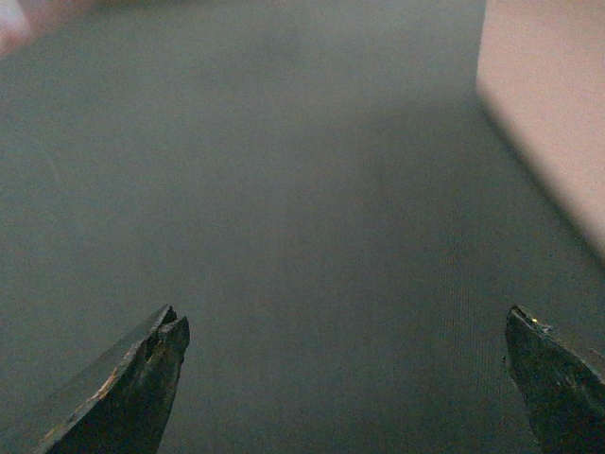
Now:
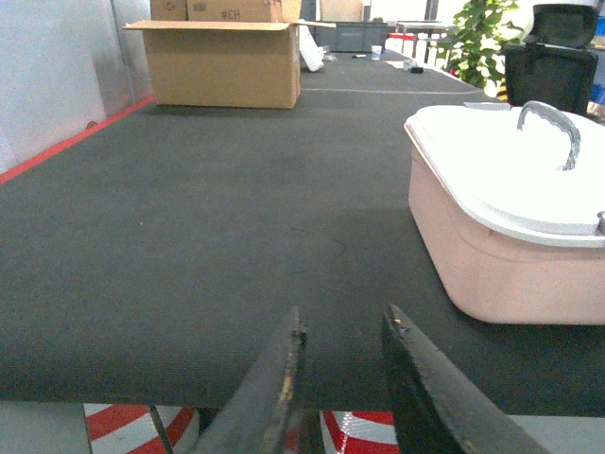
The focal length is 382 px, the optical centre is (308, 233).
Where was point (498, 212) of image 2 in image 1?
out of view
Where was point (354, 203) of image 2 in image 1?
[384, 98]
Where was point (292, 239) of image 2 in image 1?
[294, 171]
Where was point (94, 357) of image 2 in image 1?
out of view
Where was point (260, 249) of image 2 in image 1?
[241, 195]
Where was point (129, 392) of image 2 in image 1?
out of view
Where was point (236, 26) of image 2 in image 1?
out of view
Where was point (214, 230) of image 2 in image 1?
[166, 170]
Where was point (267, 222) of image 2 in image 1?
[252, 146]
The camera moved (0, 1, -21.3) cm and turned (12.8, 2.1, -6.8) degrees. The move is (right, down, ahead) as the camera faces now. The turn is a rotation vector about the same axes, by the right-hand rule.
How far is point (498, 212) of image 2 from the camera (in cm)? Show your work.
In image 1: out of view, so can't triangulate
Estimated depth ≈ 29.4 cm
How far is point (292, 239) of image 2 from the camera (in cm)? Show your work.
In image 1: (294, 171)
Lens distortion: small
Without the rotation = (294, 171) rotated by (-12.8, -2.1, 6.8) degrees = (282, 255)
Disparity in y = 255 - 239 = 16 px
Pixels from centre = 255 - 233 = 22 px
Depth = (focal length × move down - pixels from centre × move ahead) / disparity = (382 × 1 - 22 × (-21.3)) / 16 = (382 - (-468.6)) / 16 = 850.6 / 16 = 53.2 cm
